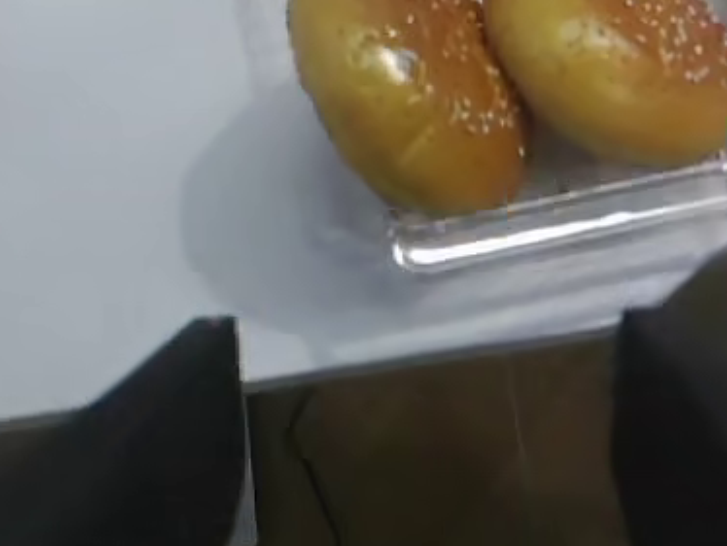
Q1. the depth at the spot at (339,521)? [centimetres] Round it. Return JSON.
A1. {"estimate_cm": 108}

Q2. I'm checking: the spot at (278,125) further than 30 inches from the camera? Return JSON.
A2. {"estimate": false}

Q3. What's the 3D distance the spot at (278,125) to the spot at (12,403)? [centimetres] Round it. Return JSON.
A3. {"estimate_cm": 12}

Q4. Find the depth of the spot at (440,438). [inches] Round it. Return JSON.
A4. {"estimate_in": 43}

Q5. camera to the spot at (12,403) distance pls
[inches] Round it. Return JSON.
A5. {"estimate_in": 12}

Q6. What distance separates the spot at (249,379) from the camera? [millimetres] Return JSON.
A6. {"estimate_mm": 309}

